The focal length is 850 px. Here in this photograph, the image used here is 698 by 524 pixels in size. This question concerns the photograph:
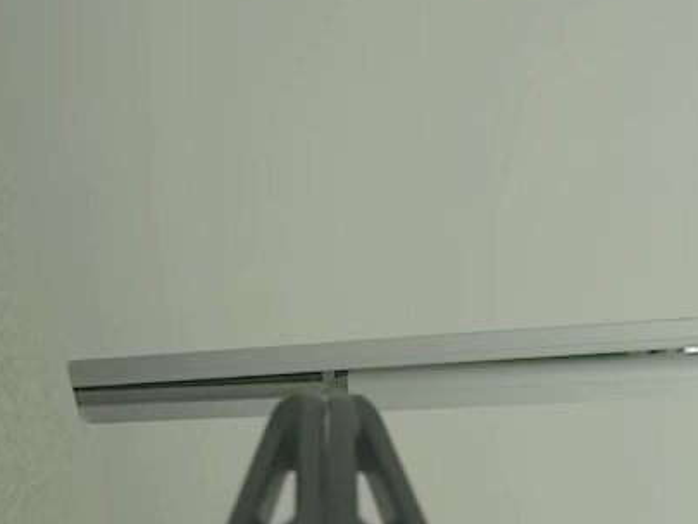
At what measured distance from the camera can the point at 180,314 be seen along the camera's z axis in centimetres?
72.8

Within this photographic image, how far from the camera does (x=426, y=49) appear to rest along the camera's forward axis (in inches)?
25.85

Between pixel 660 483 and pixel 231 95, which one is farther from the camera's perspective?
pixel 660 483

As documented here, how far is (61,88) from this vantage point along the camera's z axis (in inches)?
26.26

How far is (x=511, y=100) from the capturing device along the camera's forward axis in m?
0.670

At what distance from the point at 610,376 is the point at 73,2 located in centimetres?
54.0

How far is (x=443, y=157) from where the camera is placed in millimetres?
684

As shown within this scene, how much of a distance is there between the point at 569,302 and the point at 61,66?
45.2cm

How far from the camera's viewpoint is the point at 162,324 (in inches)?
28.81

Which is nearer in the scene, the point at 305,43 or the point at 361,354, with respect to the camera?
the point at 305,43

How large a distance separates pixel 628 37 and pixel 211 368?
433 millimetres

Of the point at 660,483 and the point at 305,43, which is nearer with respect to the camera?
the point at 305,43

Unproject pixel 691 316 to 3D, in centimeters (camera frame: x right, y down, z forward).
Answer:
(29.7, 4.6, 72.7)

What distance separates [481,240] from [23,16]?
394 millimetres

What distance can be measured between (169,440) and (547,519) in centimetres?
37.1

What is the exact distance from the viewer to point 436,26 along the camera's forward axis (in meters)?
0.652

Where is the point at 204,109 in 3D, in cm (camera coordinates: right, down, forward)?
(-11.2, -11.8, 67.2)

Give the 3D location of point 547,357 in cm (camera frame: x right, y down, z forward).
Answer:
(17.7, 8.4, 74.6)

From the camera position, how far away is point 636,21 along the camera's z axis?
650mm

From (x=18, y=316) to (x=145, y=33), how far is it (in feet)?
1.132

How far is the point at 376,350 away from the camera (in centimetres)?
73.7
